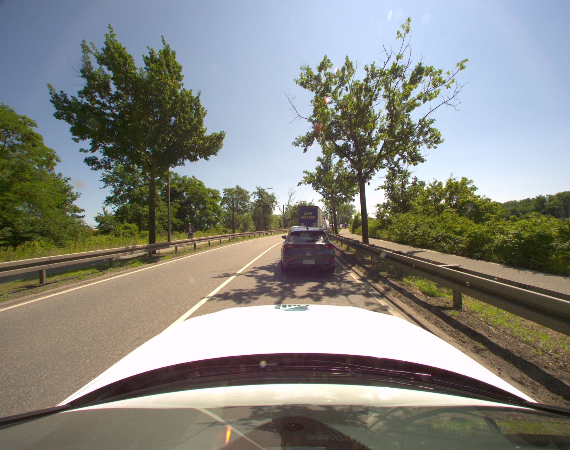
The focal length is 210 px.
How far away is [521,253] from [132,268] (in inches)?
484

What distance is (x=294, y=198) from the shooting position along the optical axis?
45708 millimetres

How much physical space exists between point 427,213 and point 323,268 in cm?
1129

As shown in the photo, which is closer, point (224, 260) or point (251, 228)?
point (224, 260)

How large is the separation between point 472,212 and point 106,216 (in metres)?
46.2

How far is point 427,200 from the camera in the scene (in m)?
13.7

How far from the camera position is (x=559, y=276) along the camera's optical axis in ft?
15.7

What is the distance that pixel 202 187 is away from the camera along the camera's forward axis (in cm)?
3974

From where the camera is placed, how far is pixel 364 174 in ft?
35.8

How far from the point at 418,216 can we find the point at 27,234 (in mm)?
25533

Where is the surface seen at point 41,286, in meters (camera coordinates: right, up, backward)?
(-6.17, -1.55, -5.32)

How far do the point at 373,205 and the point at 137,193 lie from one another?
27457 millimetres

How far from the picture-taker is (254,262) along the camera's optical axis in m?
8.58

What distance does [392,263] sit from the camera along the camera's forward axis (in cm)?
510

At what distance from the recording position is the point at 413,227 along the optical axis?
1204cm

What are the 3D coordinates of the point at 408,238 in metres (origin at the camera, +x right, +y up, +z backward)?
(6.86, -0.84, -12.24)

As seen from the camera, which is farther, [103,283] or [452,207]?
[452,207]

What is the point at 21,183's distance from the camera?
16.8 meters

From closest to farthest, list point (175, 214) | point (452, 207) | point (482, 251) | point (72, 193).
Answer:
point (482, 251)
point (452, 207)
point (72, 193)
point (175, 214)

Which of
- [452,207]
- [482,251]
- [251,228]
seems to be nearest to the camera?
[482,251]

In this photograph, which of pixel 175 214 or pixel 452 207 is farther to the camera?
pixel 175 214

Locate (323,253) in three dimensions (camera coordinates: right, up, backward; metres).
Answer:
(0.96, -0.83, -5.96)

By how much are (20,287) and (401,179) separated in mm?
23531
